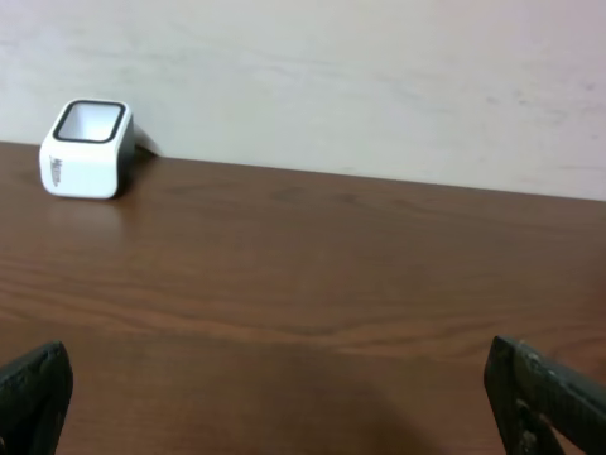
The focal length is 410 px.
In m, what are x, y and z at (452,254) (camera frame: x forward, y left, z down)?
(0.461, -0.162, 0.030)

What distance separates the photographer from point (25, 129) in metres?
0.568

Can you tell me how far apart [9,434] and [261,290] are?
0.296 m

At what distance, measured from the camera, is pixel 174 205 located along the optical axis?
47.6 cm

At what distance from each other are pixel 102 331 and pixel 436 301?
28.9cm

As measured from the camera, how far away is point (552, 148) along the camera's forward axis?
0.592 m

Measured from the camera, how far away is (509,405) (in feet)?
0.288

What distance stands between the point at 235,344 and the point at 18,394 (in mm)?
246

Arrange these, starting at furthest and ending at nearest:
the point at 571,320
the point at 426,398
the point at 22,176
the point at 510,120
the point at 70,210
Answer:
the point at 510,120
the point at 22,176
the point at 70,210
the point at 571,320
the point at 426,398

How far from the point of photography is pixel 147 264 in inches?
14.86

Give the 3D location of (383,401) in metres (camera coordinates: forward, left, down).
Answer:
(0.287, -0.055, 0.120)

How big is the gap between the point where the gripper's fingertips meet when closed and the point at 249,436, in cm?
18.5

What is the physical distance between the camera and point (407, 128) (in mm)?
576

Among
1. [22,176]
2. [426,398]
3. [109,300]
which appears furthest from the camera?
[22,176]

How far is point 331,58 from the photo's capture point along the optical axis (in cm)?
52.9

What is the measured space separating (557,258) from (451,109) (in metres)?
0.228

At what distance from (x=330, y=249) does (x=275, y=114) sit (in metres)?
0.229

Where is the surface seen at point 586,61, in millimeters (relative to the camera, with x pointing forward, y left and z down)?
(536, -353, -208)

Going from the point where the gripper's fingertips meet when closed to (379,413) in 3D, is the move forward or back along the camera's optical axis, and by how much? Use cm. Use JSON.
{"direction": "forward", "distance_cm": 18.4}

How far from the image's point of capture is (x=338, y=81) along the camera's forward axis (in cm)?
54.3

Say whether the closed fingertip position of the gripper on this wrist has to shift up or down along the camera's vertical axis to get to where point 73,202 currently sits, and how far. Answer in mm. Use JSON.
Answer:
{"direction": "up", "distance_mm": 63}

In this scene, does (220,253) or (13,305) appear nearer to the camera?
(13,305)

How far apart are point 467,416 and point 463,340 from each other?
7.5 centimetres

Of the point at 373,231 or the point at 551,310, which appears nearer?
the point at 551,310

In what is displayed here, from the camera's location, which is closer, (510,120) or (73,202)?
(73,202)

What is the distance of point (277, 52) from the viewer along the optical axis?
1.719ft

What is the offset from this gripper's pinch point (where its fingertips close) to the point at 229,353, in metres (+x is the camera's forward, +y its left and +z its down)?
(0.209, 0.048, 0.060)
